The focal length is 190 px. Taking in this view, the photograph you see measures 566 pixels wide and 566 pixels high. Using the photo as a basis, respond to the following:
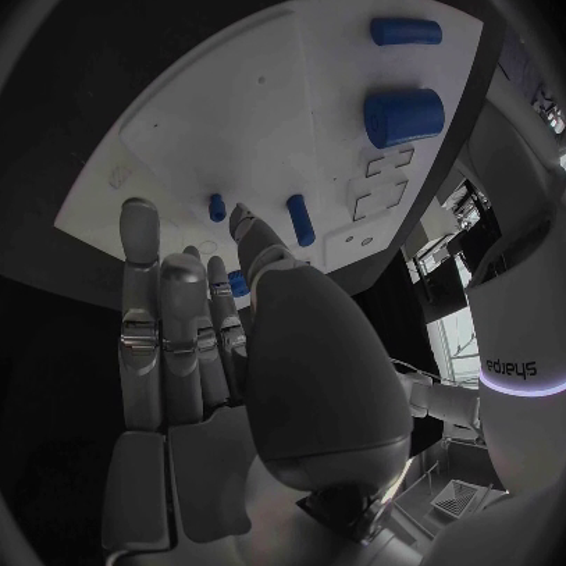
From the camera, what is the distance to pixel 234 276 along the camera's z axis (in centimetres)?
27.5

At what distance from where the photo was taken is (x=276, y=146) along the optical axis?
11.9 centimetres

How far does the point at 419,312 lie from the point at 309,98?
1688mm

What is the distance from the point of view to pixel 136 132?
7.1cm

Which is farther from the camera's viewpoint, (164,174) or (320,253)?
(320,253)

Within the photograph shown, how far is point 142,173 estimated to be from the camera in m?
0.10

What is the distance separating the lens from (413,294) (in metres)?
1.38

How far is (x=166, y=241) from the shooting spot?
171mm

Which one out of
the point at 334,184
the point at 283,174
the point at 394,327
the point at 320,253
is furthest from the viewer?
the point at 394,327

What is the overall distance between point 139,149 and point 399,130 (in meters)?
0.17

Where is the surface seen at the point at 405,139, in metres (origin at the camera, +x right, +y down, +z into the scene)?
(0.094, -0.086, 0.111)

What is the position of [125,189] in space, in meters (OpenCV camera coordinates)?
(-0.119, -0.060, 0.105)

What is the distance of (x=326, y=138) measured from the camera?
13.9cm

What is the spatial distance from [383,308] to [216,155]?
1.56 meters

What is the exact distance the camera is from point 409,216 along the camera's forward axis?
308 mm

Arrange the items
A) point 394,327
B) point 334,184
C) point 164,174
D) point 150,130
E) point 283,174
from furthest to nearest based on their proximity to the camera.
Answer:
point 394,327
point 334,184
point 283,174
point 164,174
point 150,130

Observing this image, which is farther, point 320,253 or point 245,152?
point 320,253

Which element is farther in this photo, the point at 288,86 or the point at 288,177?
the point at 288,177

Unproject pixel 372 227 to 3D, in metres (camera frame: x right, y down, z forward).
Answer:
(0.143, -0.072, 0.280)

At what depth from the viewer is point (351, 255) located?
36.3 cm

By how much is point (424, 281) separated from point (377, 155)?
1628 mm

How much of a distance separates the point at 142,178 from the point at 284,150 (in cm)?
10.7

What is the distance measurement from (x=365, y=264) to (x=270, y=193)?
38.9 cm
